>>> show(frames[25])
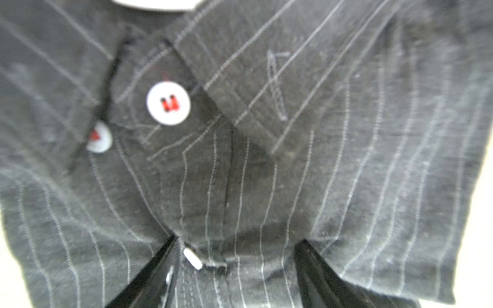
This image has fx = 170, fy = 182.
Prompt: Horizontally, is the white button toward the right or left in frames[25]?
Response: left

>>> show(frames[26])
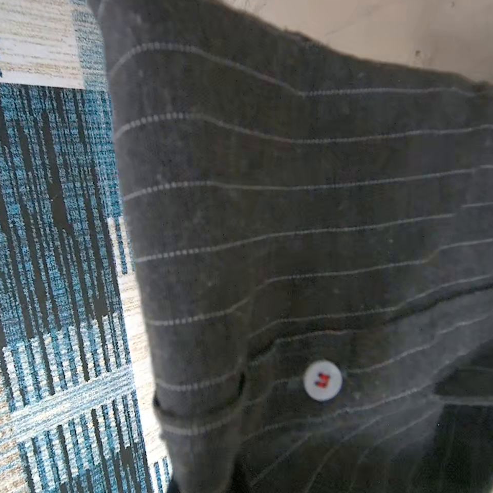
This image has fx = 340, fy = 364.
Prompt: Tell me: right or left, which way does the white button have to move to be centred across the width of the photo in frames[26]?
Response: left

